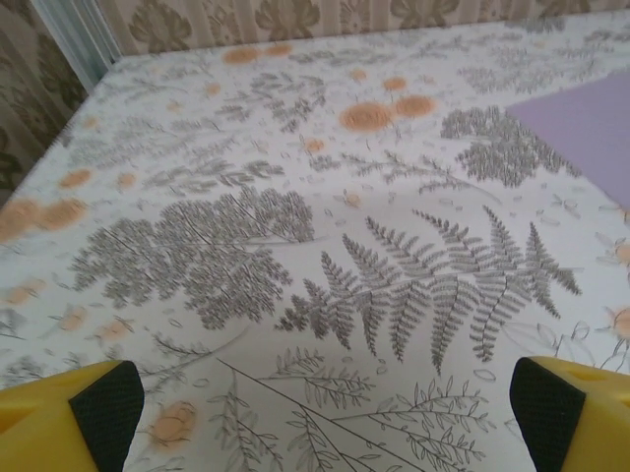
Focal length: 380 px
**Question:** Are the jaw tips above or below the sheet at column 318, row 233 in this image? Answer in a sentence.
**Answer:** In the image, the jaw tips are below the sheet at column 318, row 233.

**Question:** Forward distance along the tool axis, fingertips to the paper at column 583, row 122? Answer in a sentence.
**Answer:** The paper at column 583, row 122 lies ahead of the gripper tips, along the gripper axis, by 21.9 cm.

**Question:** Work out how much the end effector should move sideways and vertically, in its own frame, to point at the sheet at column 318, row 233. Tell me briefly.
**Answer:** Move 0.2 cm left and 3.1 cm down.

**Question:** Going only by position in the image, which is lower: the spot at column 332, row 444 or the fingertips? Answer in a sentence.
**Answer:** The spot at column 332, row 444 is lower in the image.

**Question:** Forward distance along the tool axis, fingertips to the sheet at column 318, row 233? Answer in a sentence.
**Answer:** The sheet at column 318, row 233 lies ahead of the gripper tips, along the gripper axis, by 14.7 cm.

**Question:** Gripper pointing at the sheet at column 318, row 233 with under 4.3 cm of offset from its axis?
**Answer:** Yes

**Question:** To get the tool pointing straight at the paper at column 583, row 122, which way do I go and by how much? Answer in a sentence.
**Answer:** The sideways and vertical offset from the gripper's axis to the paper at column 583, row 122 is 19.2 cm right and 2.6 cm up.

